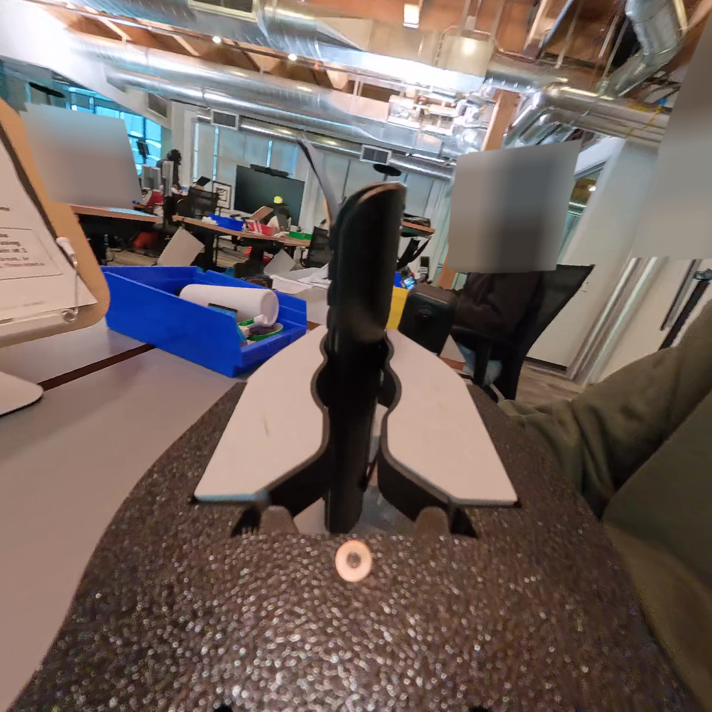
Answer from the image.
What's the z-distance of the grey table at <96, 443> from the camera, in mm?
~290 mm
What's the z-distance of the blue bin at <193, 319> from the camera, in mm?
~435 mm
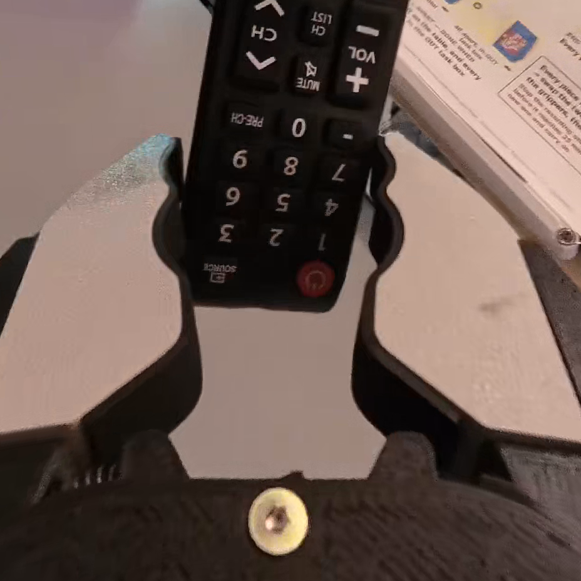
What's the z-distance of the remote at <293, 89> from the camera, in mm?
~106 mm
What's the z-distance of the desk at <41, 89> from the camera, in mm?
~242 mm
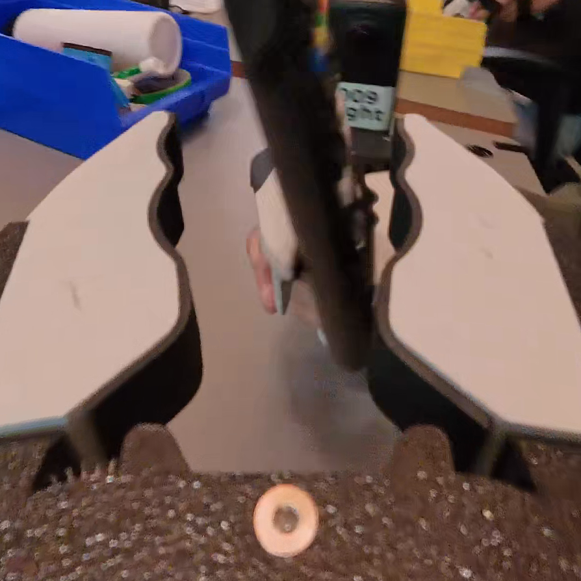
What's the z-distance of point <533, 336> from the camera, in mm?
~75 mm
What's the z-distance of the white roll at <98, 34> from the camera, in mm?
~516 mm
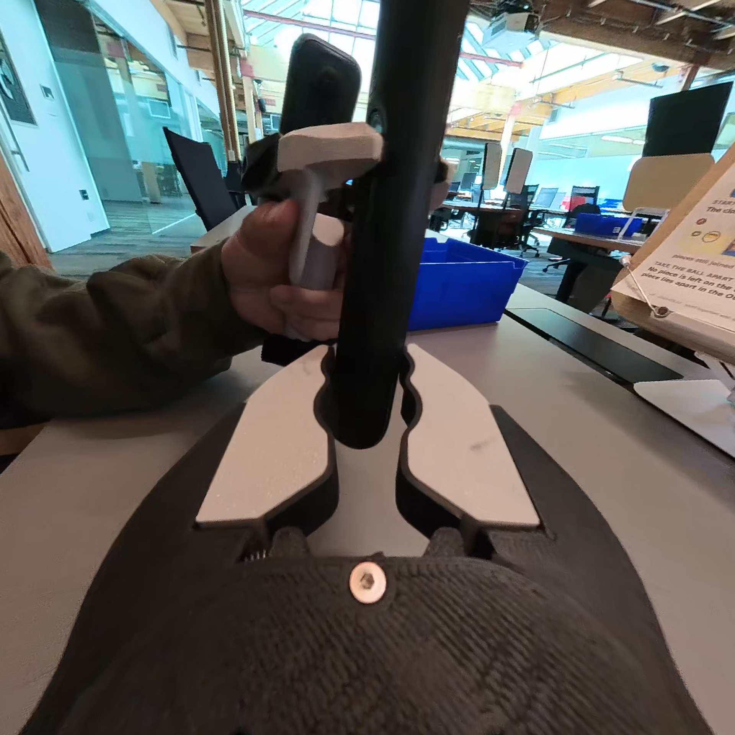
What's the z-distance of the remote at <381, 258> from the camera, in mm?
~104 mm
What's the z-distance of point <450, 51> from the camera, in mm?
~86 mm
